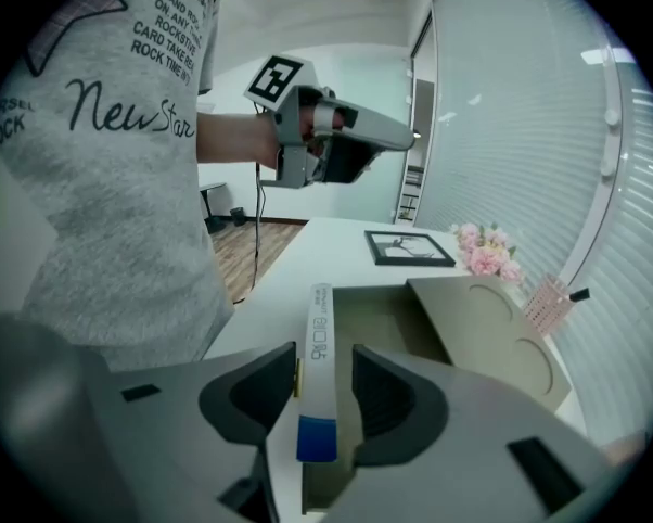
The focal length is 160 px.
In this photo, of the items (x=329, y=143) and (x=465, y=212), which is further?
(x=465, y=212)

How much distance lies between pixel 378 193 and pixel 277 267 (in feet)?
6.45

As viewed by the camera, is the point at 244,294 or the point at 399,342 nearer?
the point at 399,342

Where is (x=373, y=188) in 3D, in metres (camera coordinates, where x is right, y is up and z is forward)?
(0.588, 0.913, 1.894)

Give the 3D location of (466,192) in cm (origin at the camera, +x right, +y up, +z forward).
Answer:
(61.0, 30.0, 55.1)

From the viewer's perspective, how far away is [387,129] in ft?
0.43

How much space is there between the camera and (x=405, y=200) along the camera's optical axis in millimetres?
2103

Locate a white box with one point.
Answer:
[318,348]

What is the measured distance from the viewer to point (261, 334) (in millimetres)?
198

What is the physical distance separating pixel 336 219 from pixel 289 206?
194.3cm

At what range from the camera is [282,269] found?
31.7 cm

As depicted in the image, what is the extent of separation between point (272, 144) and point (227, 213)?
9.930ft

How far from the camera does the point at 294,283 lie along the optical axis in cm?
28.4

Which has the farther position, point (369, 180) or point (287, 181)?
point (369, 180)

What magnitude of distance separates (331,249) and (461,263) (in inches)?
13.17

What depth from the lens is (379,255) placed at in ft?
1.12

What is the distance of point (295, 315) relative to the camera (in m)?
0.23

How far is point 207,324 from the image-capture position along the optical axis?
181 mm
